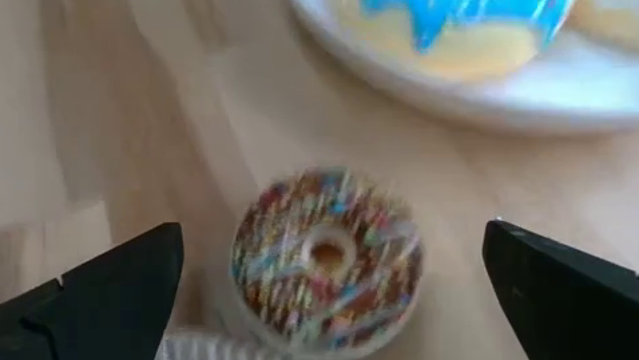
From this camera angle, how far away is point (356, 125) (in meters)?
0.14

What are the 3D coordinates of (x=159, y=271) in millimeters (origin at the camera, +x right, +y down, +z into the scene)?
(-34, 19, 92)

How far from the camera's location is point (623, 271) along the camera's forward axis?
80mm

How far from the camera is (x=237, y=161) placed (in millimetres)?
137

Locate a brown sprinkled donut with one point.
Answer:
(326, 257)

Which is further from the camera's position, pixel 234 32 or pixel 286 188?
pixel 234 32

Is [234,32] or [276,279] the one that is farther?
[234,32]

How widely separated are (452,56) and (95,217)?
11.9 cm

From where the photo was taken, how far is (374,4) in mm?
139

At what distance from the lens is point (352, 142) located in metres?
0.14

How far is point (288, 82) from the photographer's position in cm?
15.4

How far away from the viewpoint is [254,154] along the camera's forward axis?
138 mm

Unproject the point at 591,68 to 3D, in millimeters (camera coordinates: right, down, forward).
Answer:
(98, -40, 158)

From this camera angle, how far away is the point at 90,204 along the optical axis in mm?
127

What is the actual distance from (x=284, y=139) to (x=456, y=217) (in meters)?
0.06

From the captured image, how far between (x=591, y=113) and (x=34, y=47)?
19.3cm

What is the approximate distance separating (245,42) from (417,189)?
86 millimetres

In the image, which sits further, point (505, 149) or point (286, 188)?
point (505, 149)
